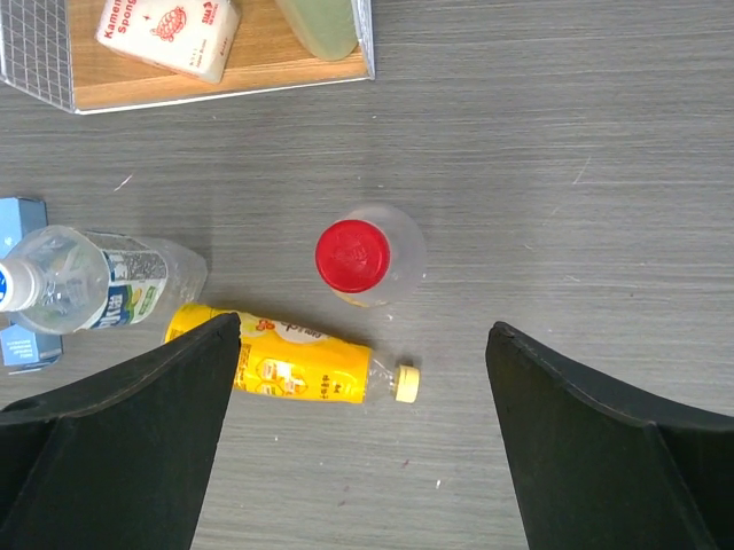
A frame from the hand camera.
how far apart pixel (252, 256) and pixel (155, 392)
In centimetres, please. around 34.7 centimetres
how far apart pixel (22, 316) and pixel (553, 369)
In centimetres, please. around 30.0 centimetres
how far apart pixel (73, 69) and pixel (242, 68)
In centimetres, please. around 17.1 centimetres
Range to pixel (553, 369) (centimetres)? around 9.9 centimetres
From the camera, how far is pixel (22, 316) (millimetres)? around 266 millimetres
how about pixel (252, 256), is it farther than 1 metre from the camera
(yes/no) no
